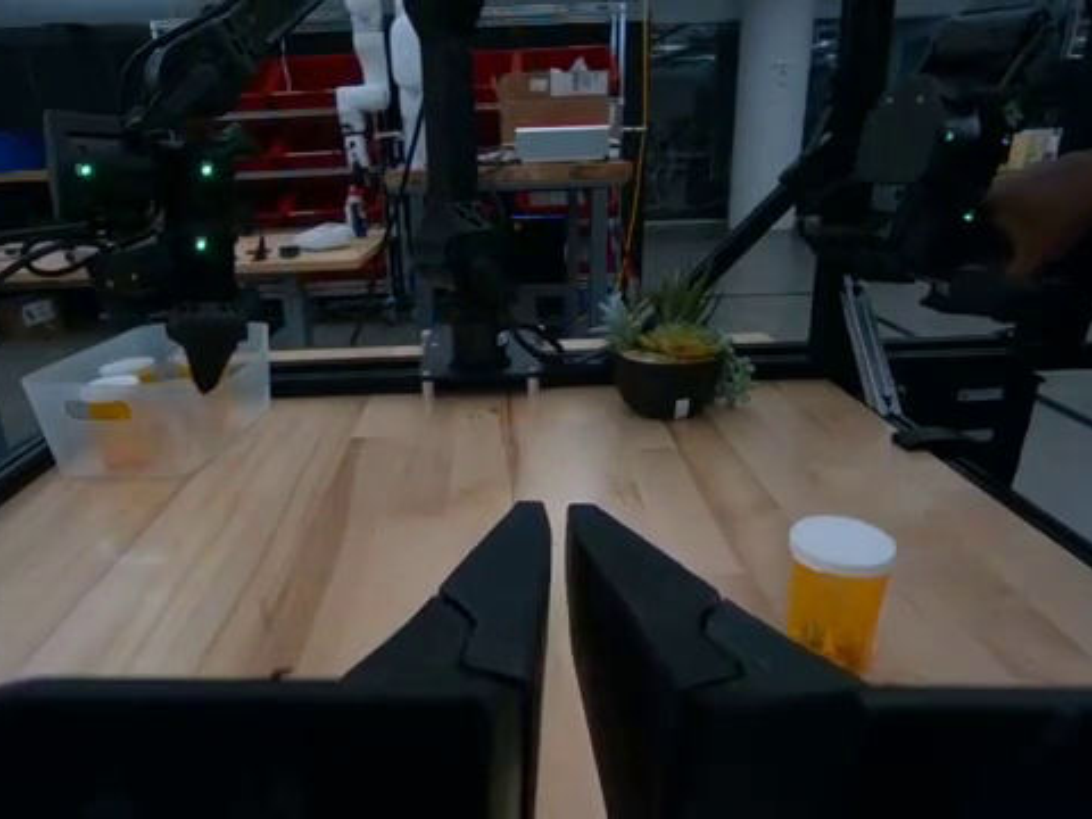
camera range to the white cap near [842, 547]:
33.7 cm
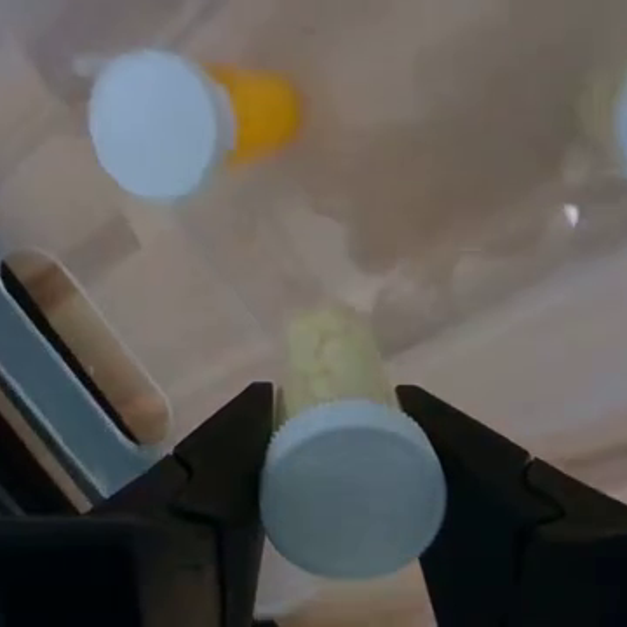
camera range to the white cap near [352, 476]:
7.5 cm
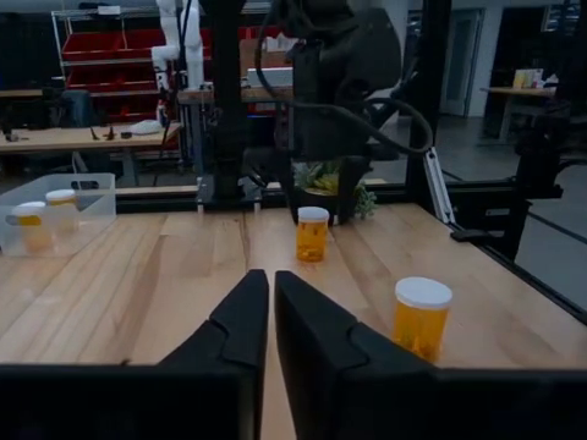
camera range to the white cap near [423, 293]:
33.7 cm
